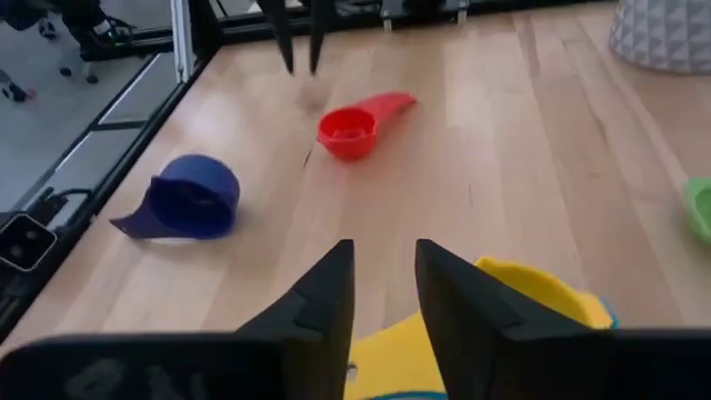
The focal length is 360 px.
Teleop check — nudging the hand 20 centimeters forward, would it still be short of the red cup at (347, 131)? yes
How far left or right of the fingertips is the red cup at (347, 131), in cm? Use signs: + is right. -2
